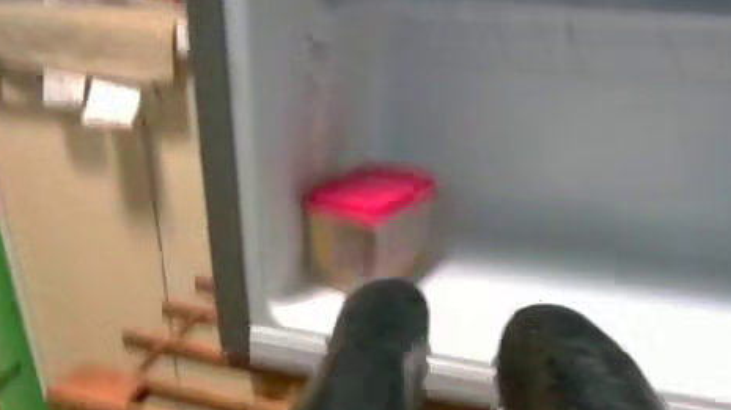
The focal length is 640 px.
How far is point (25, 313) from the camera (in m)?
1.010
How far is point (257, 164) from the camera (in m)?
0.338
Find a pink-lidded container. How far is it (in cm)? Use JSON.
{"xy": [370, 214], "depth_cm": 36.9}
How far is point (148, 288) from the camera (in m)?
0.928
